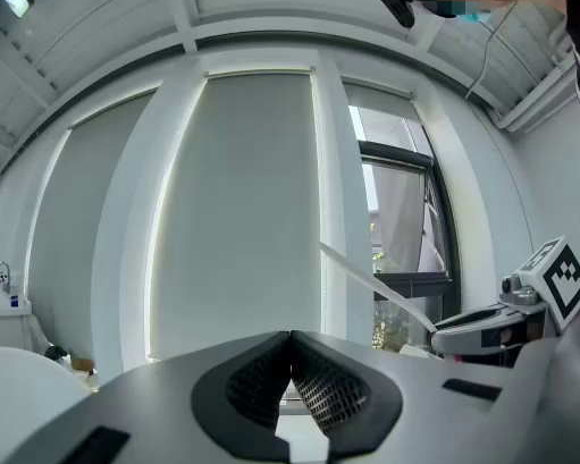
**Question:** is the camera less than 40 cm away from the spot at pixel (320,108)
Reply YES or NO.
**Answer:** NO

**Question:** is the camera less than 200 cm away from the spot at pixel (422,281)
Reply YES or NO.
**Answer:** YES

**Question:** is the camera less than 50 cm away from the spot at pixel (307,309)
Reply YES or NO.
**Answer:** NO

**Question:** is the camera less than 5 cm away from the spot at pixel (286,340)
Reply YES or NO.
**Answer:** NO

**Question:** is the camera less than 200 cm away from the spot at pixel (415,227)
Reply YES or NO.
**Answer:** YES

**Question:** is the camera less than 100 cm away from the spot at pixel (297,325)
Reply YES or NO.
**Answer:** YES

